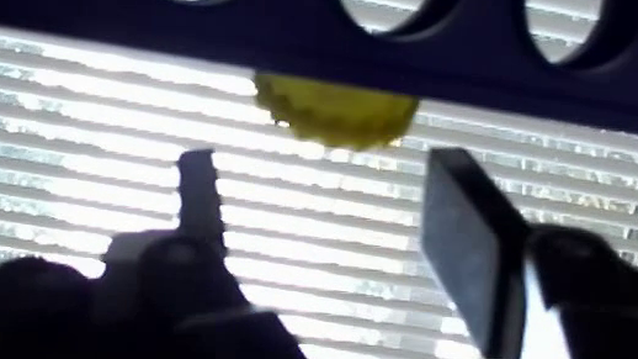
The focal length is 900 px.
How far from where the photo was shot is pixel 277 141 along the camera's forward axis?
2.545 feet

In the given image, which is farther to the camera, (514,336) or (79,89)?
(79,89)

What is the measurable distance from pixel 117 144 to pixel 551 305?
0.654 metres

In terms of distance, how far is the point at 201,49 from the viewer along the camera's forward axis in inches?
5.68

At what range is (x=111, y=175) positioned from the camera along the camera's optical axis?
745mm

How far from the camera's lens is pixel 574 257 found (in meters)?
0.132

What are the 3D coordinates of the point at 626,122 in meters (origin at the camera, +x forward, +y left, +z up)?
(0.177, -0.055, 0.011)

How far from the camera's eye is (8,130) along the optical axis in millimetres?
712

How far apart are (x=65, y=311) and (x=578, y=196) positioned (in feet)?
2.589

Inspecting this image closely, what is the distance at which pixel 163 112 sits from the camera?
74.3 centimetres

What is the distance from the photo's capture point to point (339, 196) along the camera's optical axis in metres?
0.803

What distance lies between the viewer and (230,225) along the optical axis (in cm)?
78.4

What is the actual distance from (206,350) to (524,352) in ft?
0.187

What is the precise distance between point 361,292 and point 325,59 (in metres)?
0.691

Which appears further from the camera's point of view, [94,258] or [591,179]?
[591,179]

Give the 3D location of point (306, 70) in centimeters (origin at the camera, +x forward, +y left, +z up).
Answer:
(15.2, 0.2, 1.8)

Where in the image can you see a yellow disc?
(335, 112)

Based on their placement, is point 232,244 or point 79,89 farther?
point 232,244
